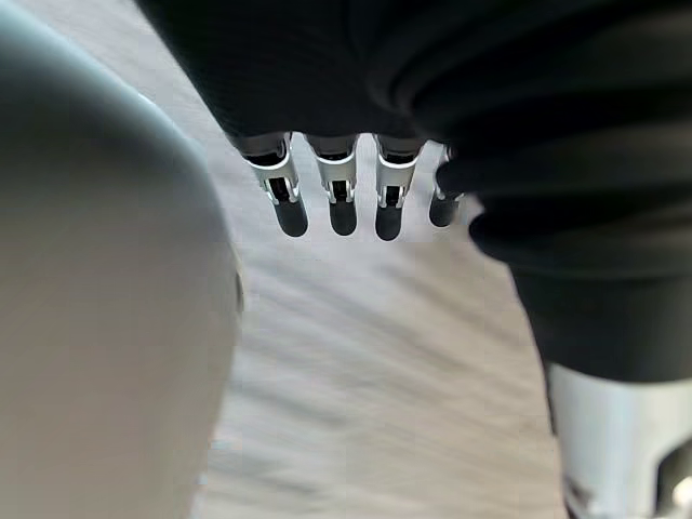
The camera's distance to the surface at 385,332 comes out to 61.5 centimetres.
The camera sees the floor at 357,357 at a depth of 59.4 centimetres.
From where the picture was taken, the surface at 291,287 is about 56.1 centimetres away.
